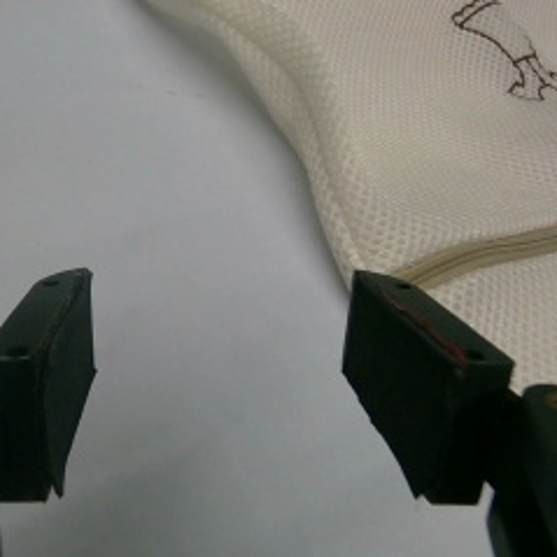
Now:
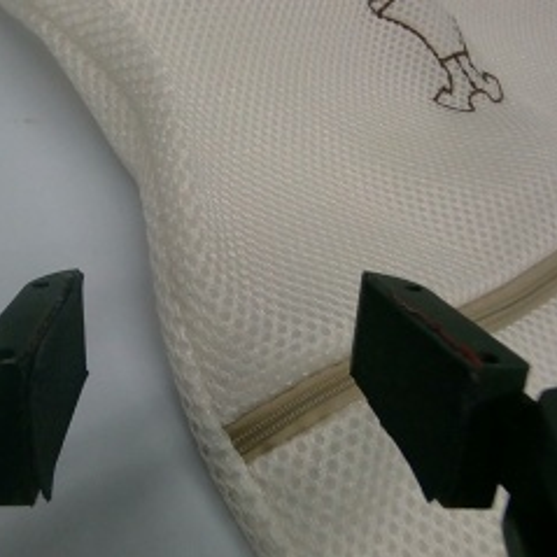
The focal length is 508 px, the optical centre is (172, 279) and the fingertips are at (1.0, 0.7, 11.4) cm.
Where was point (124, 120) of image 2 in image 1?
[285, 90]
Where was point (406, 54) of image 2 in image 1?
[484, 56]
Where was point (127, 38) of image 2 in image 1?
[289, 29]
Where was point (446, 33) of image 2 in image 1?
[517, 40]
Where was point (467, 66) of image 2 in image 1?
[536, 66]
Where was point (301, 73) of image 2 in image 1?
[400, 67]
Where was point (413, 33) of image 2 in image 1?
[490, 40]
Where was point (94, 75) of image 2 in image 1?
[259, 58]
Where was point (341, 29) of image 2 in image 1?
[430, 36]
